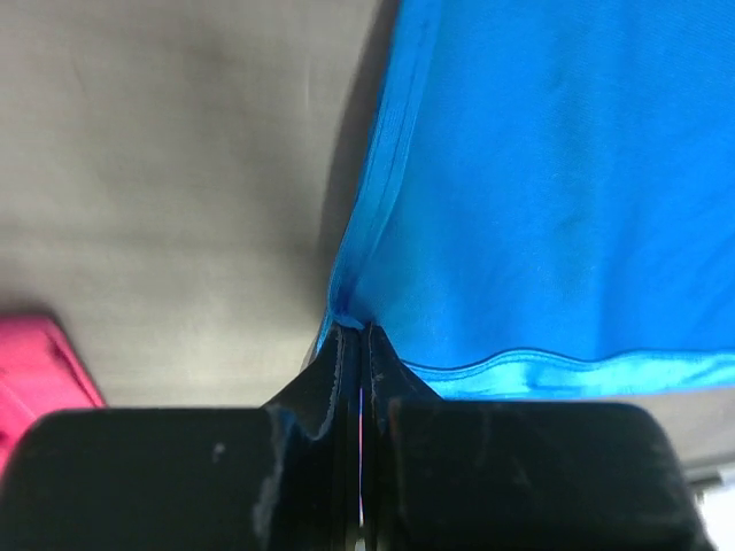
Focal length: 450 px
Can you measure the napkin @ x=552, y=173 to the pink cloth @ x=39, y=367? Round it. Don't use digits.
fifteen centimetres
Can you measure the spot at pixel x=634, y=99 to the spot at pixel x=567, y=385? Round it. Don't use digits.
fourteen centimetres
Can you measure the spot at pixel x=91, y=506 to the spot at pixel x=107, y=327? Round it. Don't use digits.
eleven centimetres
